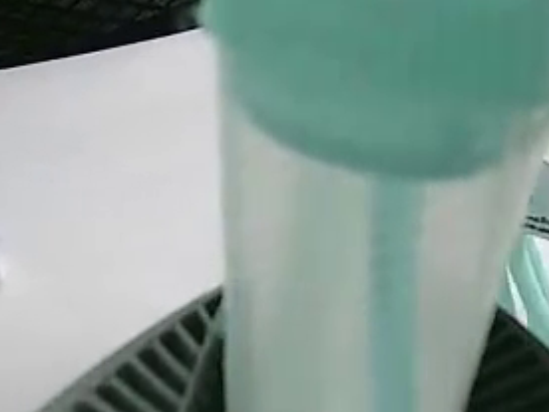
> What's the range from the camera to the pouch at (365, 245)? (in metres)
0.095 m
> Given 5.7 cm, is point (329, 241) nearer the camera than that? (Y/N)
N
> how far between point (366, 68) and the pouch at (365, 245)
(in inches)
0.8 in
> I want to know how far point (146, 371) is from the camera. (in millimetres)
112 mm
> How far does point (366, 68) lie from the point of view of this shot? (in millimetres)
82 mm
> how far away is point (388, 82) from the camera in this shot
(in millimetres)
82 mm
